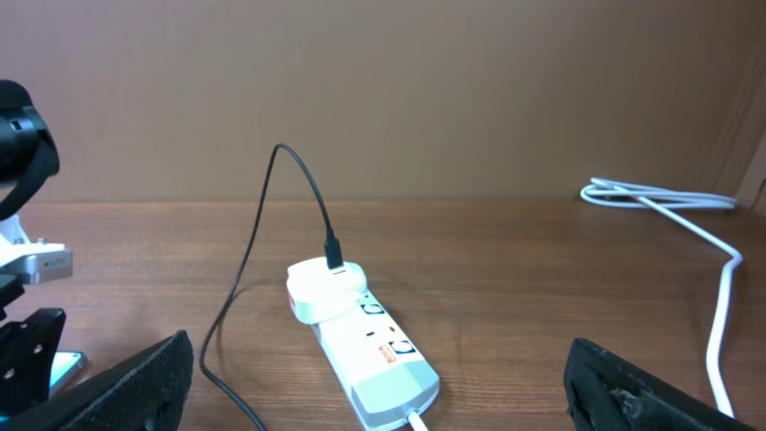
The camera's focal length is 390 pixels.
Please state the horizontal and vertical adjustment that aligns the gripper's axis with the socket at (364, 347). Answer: It's 1.3 cm to the left and 15.5 cm down in the gripper's frame.
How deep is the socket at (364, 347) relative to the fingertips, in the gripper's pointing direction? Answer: About 16.7 cm.
